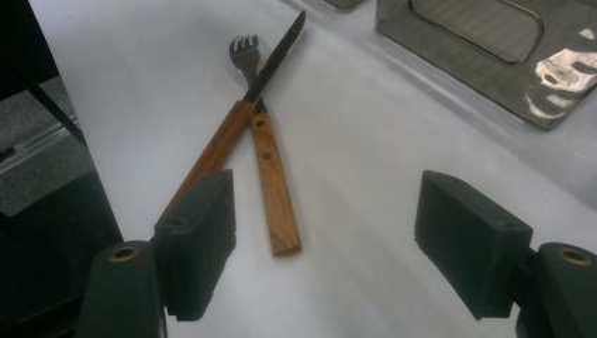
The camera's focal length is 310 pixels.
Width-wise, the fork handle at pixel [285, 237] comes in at 1.3 cm.
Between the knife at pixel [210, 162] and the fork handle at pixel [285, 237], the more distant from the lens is the knife.
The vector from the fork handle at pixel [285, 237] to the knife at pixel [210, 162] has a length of 6.8 cm.
